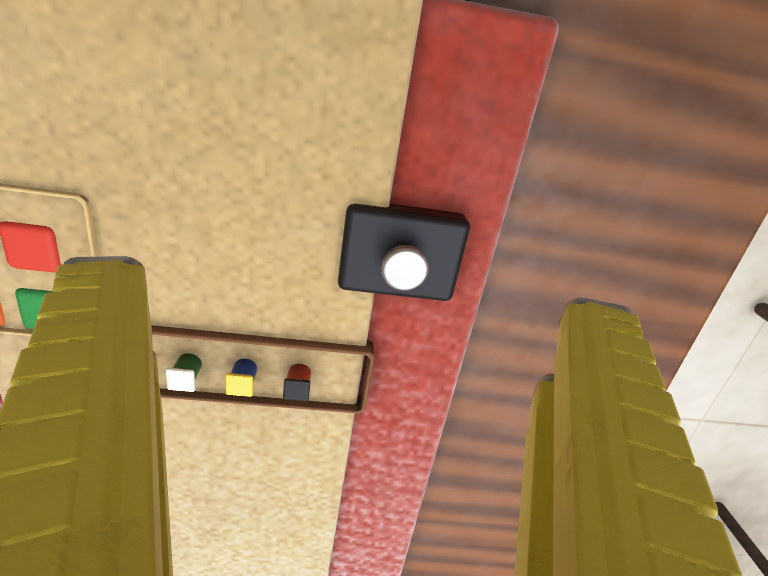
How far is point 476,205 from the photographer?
448 millimetres

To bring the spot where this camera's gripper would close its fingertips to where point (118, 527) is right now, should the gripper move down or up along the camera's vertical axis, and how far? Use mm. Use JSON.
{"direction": "down", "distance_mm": 16}

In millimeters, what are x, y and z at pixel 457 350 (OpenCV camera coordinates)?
(85, 72, 530)

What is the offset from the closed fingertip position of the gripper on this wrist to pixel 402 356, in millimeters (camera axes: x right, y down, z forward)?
(29, 64, 384)

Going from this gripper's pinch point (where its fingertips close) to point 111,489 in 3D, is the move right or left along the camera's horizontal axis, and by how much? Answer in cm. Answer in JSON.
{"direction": "left", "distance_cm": 3.1}

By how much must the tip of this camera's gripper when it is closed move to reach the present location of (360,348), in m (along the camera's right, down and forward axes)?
(-0.018, 0.050, 0.353)

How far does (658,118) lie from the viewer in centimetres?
44.1

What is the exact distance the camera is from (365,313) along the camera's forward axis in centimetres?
48.4

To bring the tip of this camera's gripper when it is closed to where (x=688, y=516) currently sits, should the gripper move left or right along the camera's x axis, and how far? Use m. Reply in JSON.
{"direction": "right", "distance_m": 0.056}

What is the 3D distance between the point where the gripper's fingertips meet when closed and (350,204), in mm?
297

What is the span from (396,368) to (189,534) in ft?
1.299

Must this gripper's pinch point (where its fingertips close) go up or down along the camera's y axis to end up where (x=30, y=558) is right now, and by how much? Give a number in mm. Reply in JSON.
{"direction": "down", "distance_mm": 17}

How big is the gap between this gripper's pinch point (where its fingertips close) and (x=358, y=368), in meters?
0.380

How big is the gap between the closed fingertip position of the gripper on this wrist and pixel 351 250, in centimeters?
29.7

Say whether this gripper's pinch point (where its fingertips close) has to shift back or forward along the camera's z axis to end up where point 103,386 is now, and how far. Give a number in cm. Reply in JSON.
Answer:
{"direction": "back", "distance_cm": 6.4}

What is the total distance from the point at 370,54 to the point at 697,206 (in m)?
0.378

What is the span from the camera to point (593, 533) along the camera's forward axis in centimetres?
7.0

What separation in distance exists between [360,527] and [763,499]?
2204 millimetres

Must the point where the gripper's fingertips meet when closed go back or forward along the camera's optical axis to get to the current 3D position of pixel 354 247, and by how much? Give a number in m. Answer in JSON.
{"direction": "forward", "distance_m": 0.290}

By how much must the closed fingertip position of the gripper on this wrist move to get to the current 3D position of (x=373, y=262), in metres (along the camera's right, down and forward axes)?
(-0.002, -0.040, 0.298)
